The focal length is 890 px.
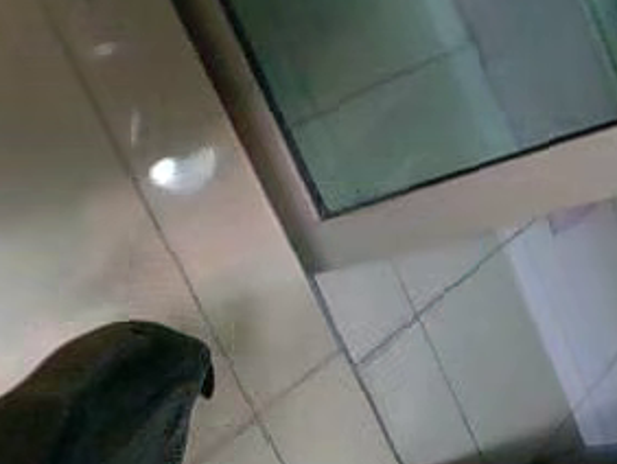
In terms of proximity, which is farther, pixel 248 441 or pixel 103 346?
pixel 248 441

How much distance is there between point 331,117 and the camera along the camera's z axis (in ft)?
3.027

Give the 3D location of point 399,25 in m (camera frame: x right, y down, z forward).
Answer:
(0.089, -0.198, 0.855)

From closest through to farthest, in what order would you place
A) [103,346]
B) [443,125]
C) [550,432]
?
1. [103,346]
2. [443,125]
3. [550,432]

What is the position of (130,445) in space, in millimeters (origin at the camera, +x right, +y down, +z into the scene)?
(-16, 20, 82)

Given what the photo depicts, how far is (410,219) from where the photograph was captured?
82.6 centimetres

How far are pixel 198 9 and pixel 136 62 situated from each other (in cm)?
8.4

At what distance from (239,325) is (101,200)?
0.581 ft

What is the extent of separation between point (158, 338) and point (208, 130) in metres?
0.831

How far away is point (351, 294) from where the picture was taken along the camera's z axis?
1.005 meters

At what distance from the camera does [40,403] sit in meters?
0.076

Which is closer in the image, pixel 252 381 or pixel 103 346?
pixel 103 346

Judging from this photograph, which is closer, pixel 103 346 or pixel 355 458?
pixel 103 346

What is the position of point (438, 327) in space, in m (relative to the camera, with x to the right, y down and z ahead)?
(0.170, 0.123, 1.129)

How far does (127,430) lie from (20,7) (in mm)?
836

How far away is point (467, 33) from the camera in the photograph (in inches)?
32.89

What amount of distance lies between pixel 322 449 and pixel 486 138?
363mm

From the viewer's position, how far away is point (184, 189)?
884mm

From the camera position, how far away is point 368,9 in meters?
0.864

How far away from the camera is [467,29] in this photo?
0.836 meters

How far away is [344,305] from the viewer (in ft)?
3.275

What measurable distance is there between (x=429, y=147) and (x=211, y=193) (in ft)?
0.727

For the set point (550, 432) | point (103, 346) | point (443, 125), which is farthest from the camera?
point (550, 432)
